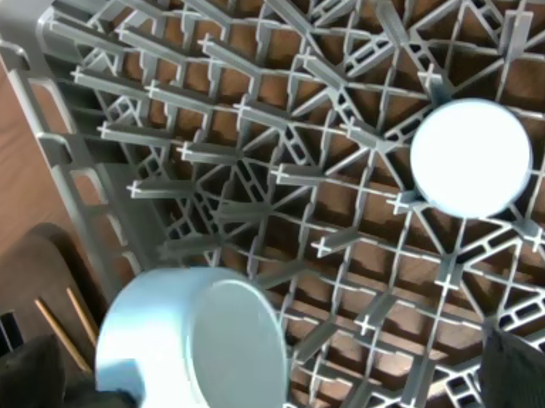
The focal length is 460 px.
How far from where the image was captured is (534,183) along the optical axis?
308mm

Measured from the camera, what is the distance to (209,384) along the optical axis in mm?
212

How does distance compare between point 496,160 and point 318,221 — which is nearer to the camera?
point 496,160

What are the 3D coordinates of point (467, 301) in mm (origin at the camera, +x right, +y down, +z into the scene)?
(141, 70, 331)

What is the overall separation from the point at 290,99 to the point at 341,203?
9.3cm

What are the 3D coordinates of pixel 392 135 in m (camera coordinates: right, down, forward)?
(0.089, -0.051, 0.339)

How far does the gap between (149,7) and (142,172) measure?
0.147 metres

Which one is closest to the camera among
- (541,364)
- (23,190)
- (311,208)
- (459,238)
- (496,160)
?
(541,364)

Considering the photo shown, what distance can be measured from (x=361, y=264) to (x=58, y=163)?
10.03 inches

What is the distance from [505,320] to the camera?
0.323 metres

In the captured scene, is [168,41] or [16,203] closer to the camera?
[168,41]

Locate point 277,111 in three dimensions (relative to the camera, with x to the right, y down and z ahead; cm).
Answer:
(0.4, -7.5, 37.3)

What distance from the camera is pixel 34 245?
503 mm

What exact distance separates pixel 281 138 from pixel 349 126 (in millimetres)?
58

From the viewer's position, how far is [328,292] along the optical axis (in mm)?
373

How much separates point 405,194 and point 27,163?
418 mm

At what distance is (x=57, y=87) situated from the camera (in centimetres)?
41.3

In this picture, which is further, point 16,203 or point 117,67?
point 16,203

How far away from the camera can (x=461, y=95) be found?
1.056ft

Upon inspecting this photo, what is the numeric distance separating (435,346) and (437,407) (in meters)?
0.046

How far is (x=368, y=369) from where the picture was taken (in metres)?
0.359

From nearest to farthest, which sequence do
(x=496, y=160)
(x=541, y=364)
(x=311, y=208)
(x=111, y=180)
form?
(x=541, y=364), (x=496, y=160), (x=311, y=208), (x=111, y=180)

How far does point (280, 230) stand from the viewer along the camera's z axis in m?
0.385
